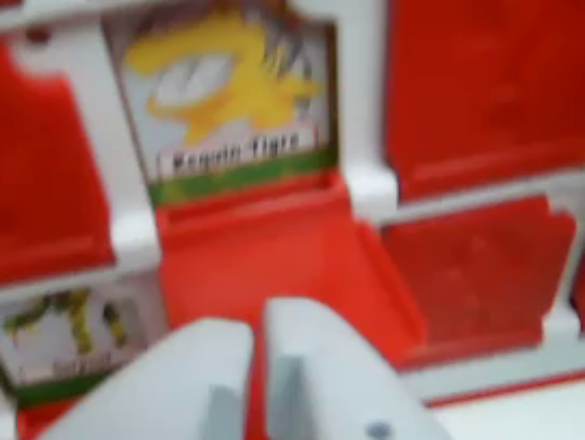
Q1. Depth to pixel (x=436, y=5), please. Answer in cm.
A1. 8.2

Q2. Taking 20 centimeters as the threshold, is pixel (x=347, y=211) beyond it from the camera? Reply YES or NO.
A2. NO.

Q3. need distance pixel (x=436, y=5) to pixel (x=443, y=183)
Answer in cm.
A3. 2.5

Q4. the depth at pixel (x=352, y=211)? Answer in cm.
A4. 9.9

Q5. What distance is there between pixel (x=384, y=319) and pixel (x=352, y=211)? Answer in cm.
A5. 2.1

